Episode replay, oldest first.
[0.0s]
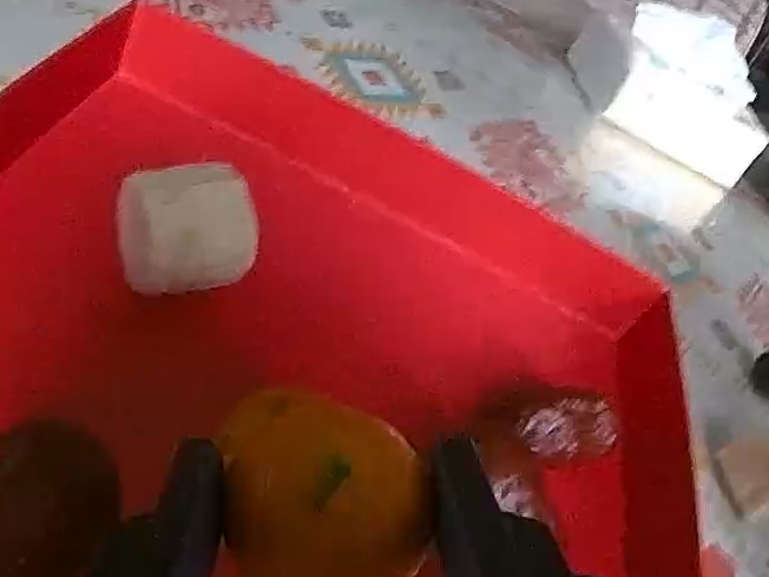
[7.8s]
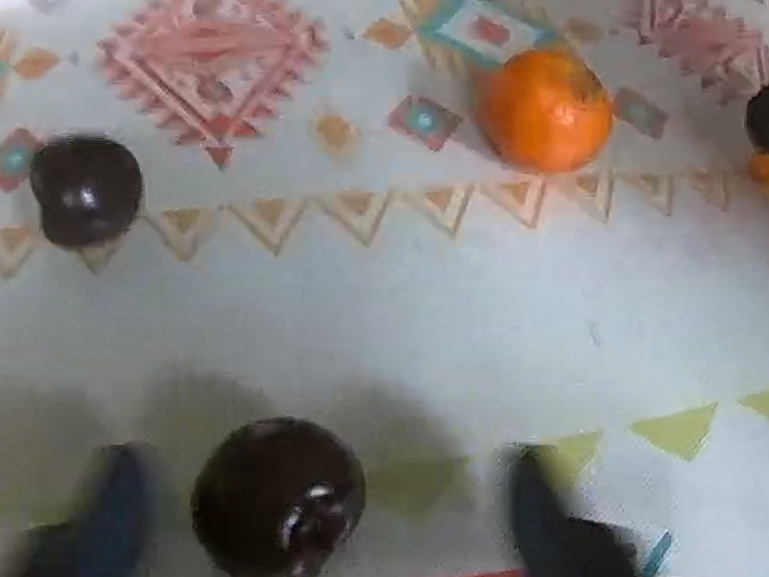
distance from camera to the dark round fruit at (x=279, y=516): 11 centimetres.
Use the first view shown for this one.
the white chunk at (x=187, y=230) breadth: 4 centimetres.
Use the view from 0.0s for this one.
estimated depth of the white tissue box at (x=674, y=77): 43 centimetres.
